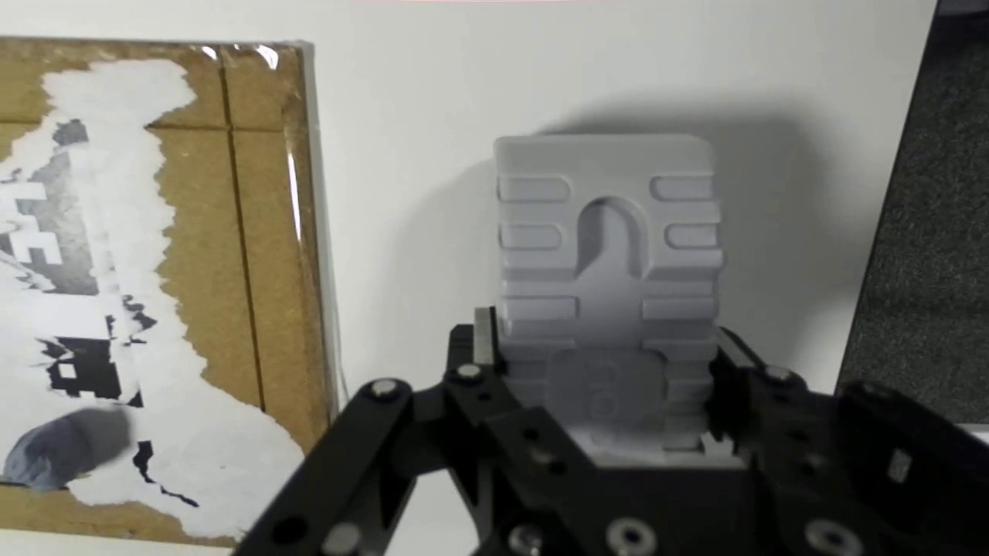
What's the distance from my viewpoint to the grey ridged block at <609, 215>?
It's roughly 13.2 cm from the lens.

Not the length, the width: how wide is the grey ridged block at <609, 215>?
Best guess: 5.0 cm.

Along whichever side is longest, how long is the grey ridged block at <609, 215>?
I make the grey ridged block at <609, 215> about 8.0 cm.

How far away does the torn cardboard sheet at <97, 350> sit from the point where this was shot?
The depth is 21.7 cm.

